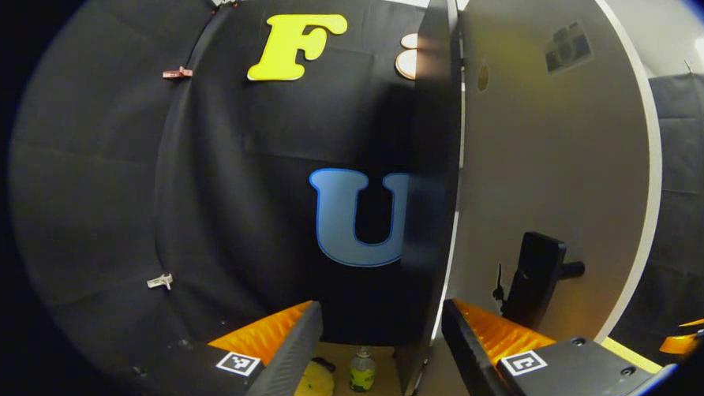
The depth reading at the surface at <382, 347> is 28 inches.
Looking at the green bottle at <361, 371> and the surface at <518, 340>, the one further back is the green bottle at <361, 371>.
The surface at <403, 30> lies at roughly 26 inches from the camera.
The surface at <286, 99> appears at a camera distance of 25 inches.
